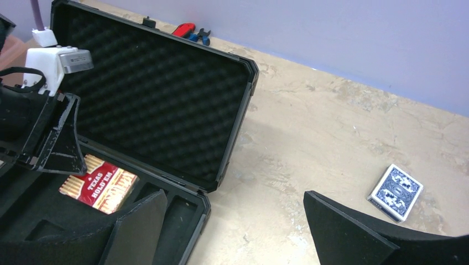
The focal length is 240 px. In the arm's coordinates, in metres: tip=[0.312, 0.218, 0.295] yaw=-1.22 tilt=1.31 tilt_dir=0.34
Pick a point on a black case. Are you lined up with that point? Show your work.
Black case: at (165, 91)
Going straight down, the gripper lands at: (228, 254)
Error right in the image ≈ -0.104 m
Error up in the image ≈ 0.215 m
Image right, in the arm's axes = (cos(yaw), sin(yaw)) = (cos(-1.22), sin(-1.22)) = (0.344, -0.939)
Image up, in the arm's axes = (-sin(yaw), cos(yaw)) = (0.939, 0.344)
Move = error right · image right + error up · image up = -0.104 · (0.344, -0.939) + 0.215 · (0.939, 0.344) = (0.166, 0.172) m
Target = tip + move = (0.312, 0.218) + (0.166, 0.172) = (0.478, 0.390) m
Length of the move = √(0.166² + 0.172²) = 0.239 m
Lined up (within 0.02 m)? 0.239 ≥ 0.02, so no
